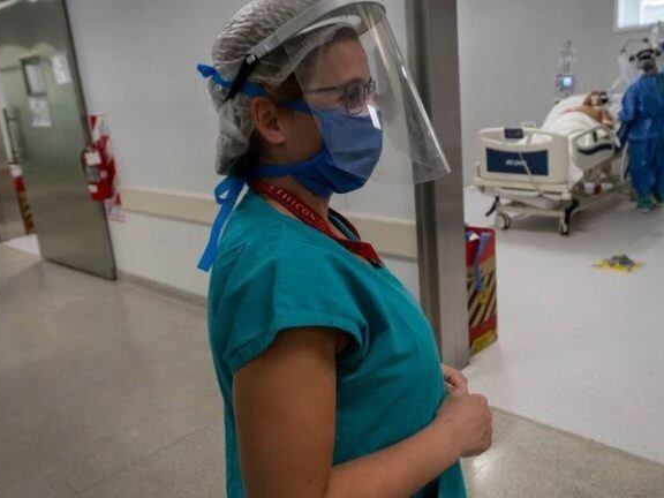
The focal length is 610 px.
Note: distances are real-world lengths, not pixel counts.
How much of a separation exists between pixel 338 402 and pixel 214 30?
294 cm

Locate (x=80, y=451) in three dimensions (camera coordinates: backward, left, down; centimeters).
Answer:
(-268, 106, 86)

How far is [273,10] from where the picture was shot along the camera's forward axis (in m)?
0.90

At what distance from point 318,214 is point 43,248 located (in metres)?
5.59

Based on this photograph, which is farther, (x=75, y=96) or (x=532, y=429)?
(x=75, y=96)

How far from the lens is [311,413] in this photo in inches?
28.9

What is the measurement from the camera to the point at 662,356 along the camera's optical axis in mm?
2939

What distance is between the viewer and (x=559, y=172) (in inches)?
191

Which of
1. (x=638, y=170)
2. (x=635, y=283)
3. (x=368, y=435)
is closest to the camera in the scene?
(x=368, y=435)

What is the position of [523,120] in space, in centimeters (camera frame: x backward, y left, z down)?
(-782, -249, -167)

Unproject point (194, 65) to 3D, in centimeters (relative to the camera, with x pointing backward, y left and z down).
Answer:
(-363, 80, -107)

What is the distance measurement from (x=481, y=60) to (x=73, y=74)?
503 centimetres

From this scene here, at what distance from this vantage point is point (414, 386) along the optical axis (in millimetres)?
892

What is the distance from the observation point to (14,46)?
5070mm

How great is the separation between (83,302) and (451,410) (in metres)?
4.19

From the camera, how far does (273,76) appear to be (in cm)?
88

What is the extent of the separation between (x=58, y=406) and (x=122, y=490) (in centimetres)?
90

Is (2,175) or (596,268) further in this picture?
(2,175)

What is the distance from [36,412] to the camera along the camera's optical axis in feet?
10.0

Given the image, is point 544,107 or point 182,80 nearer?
point 182,80

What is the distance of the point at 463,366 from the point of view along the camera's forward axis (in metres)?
3.02

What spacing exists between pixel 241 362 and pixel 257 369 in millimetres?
23

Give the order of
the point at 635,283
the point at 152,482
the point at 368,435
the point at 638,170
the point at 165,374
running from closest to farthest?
the point at 368,435, the point at 152,482, the point at 165,374, the point at 635,283, the point at 638,170
